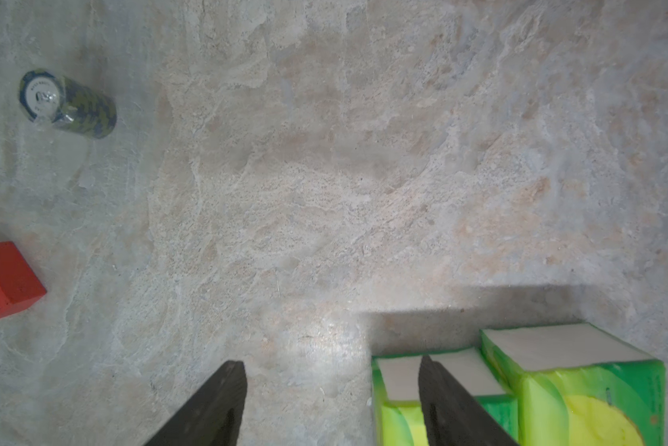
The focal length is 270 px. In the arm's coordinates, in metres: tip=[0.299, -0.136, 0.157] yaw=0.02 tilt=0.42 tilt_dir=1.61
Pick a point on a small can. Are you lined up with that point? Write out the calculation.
Small can: at (54, 97)
Going straight down, the gripper lands at: (336, 268)
Gap right in the image ≈ -0.206 m
Gap up in the image ≈ 0.129 m
Image right, in the arm's axes = (cos(yaw), sin(yaw)) = (cos(0.02), sin(0.02)) = (1.000, 0.020)
Image up, in the arm's axes = (-sin(yaw), cos(yaw)) = (-0.020, 1.000)
Move = gap right * image right + gap up * image up = -0.206 * (1.000, 0.020) + 0.129 * (-0.020, 1.000) = (-0.209, 0.125) m
Goal = tip + move = (0.299, -0.136) + (-0.209, 0.125) = (0.090, -0.011) m
Length of the move = sqrt((-0.209)^2 + 0.125^2) = 0.244 m
Lined up (within 0.02 m)? 0.244 >= 0.02, so no
